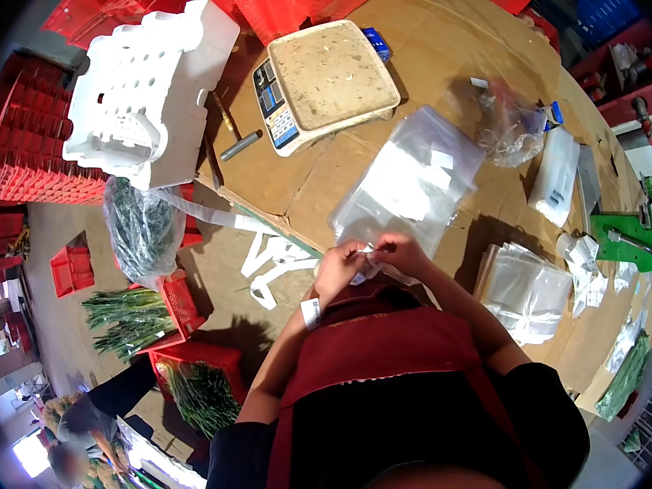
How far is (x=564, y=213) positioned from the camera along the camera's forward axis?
17.49 inches

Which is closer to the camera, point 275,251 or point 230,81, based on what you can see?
point 230,81

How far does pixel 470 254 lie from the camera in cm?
52.1

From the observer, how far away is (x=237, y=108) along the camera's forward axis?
539mm

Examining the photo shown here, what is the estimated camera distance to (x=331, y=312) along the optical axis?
480 millimetres

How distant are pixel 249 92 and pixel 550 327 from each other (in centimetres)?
104.3

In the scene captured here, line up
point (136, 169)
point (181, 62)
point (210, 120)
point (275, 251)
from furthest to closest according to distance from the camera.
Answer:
point (275, 251) → point (210, 120) → point (136, 169) → point (181, 62)

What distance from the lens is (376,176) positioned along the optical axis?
0.496 metres

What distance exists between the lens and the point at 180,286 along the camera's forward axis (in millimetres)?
1379

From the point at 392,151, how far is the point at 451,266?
289mm

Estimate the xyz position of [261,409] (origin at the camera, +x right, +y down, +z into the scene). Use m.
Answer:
(-0.086, 0.214, 0.266)

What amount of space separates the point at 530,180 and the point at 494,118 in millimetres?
198

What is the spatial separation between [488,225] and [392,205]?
25.8 centimetres

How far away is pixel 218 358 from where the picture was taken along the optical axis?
1.340m

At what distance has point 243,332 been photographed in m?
1.486

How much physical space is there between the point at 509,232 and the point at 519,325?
241 millimetres

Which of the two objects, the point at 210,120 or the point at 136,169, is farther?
the point at 210,120

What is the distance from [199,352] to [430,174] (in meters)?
1.617

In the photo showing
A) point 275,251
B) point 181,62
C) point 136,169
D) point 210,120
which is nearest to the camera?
point 181,62

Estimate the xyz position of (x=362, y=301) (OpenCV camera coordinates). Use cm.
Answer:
(7.0, 11.1, 47.7)

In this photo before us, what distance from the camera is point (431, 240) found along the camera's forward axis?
1.667 ft

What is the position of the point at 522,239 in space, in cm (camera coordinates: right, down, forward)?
(51.8, -1.3, 51.1)

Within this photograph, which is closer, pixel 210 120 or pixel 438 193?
pixel 438 193
